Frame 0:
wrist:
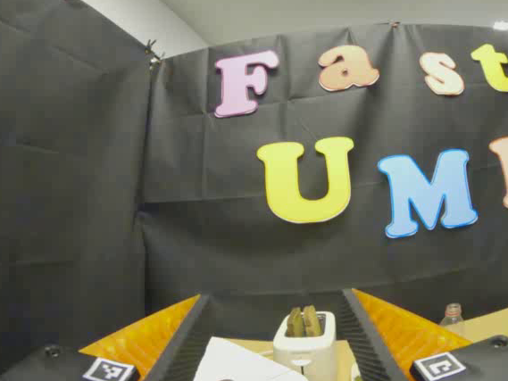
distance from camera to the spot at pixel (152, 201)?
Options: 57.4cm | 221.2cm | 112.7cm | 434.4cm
112.7cm
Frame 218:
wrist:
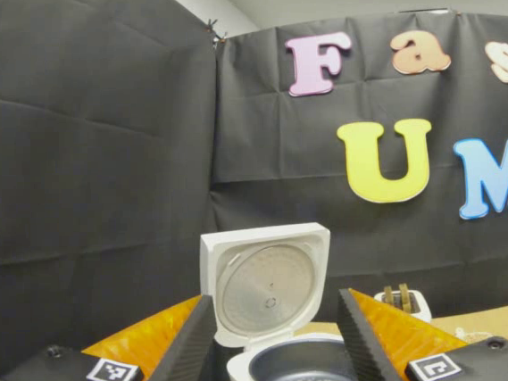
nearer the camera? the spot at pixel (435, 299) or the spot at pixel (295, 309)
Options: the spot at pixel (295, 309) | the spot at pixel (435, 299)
the spot at pixel (295, 309)
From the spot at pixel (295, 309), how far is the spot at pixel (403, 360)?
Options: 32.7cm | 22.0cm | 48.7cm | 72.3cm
48.7cm
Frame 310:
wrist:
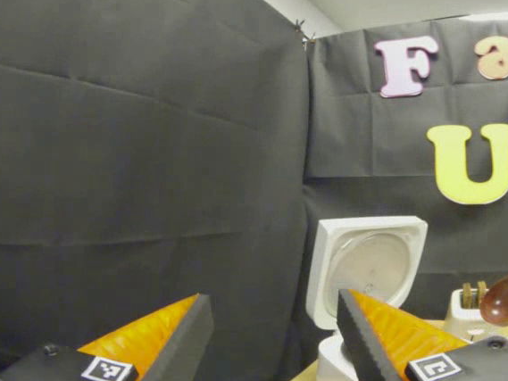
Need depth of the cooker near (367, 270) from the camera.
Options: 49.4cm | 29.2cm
49.4cm
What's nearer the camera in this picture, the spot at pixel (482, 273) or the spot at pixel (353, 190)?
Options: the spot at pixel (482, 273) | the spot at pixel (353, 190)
the spot at pixel (482, 273)
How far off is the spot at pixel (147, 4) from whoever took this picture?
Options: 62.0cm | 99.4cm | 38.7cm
62.0cm
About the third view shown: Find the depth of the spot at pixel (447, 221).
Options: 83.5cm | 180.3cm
83.5cm
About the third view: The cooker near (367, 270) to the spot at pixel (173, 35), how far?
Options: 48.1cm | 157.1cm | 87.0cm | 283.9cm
87.0cm
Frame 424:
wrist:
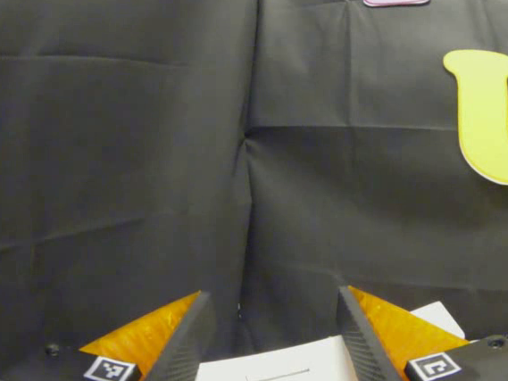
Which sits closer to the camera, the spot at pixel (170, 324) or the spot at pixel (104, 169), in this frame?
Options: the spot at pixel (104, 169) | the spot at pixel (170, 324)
the spot at pixel (170, 324)
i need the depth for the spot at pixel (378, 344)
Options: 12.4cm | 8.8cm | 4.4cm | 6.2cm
8.8cm
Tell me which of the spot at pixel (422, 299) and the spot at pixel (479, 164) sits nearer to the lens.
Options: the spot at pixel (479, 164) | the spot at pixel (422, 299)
the spot at pixel (479, 164)
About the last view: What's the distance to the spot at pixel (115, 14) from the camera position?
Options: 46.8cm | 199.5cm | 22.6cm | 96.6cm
46.8cm
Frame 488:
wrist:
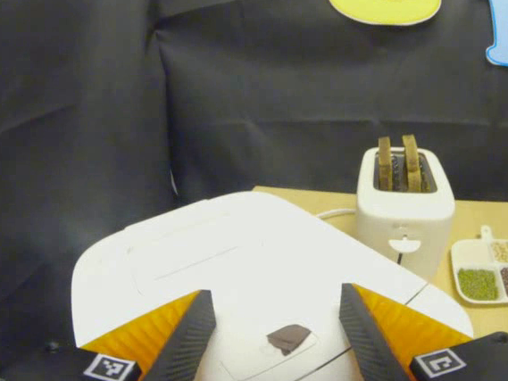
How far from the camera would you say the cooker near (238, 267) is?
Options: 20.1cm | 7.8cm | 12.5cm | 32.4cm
20.1cm
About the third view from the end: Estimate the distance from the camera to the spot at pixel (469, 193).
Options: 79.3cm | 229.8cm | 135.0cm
79.3cm
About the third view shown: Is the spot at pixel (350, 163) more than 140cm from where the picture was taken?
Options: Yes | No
No
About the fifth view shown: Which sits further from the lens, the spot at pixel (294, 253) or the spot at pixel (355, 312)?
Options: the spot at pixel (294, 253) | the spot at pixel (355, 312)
the spot at pixel (294, 253)
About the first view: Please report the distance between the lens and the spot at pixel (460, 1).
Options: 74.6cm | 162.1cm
162.1cm
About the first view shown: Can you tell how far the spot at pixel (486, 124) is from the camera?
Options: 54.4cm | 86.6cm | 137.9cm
86.6cm
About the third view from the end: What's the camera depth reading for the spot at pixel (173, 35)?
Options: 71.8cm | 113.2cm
71.8cm
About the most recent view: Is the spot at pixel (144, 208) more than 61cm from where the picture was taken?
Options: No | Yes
Yes
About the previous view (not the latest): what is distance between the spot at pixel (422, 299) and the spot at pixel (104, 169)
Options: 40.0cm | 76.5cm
76.5cm
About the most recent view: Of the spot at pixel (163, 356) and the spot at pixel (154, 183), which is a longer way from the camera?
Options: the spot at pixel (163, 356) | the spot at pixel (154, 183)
the spot at pixel (154, 183)
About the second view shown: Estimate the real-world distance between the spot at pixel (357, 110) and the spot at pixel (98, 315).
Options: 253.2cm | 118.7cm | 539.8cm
118.7cm
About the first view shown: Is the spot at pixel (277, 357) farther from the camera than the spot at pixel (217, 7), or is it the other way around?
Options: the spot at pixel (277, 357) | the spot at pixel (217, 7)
the spot at pixel (217, 7)
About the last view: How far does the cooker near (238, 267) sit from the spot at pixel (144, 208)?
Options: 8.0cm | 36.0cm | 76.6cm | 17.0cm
76.6cm
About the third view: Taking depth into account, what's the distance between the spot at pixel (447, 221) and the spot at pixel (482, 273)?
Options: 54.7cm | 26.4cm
26.4cm
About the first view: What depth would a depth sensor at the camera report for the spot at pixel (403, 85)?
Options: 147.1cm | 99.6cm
99.6cm
